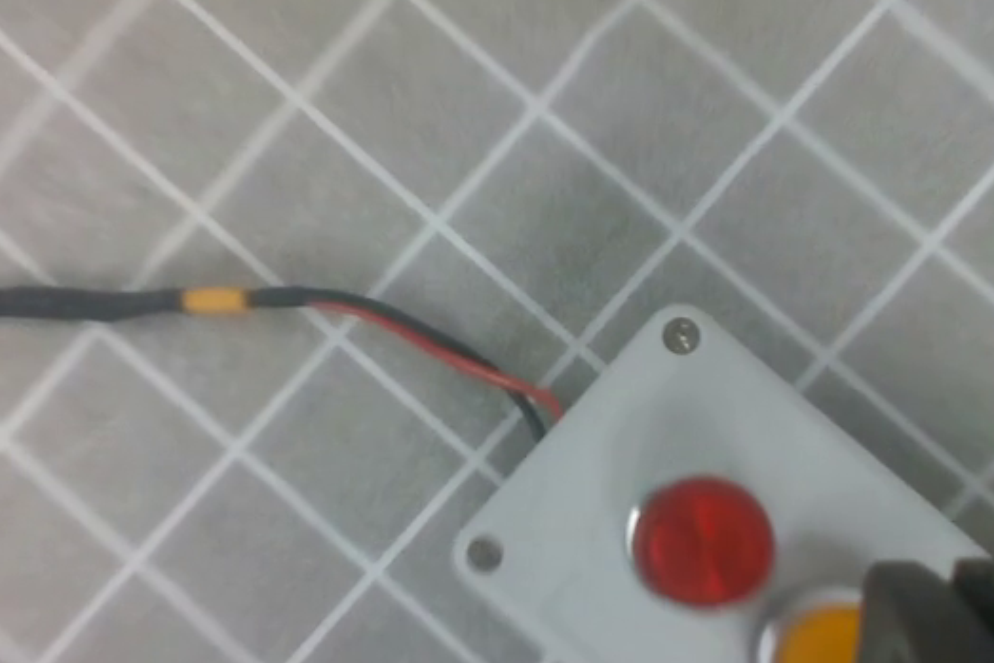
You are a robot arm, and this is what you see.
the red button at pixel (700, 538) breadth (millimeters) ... 26
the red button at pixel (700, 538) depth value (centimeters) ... 21.1
